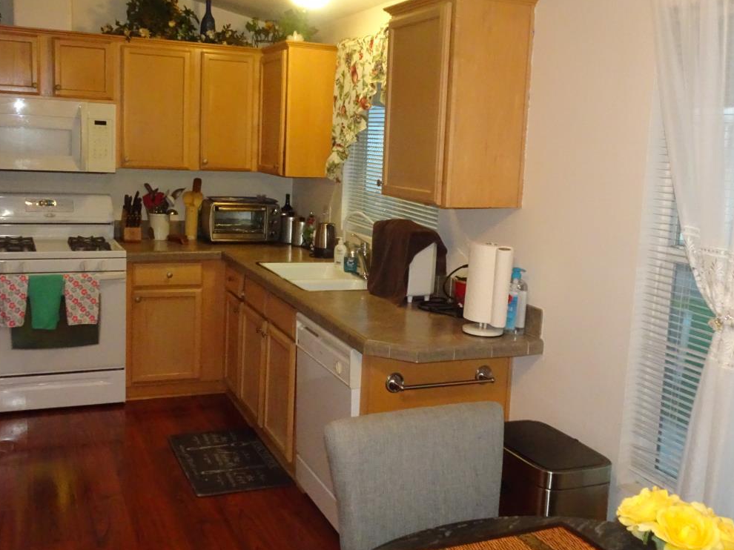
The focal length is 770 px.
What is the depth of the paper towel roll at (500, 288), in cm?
292.0
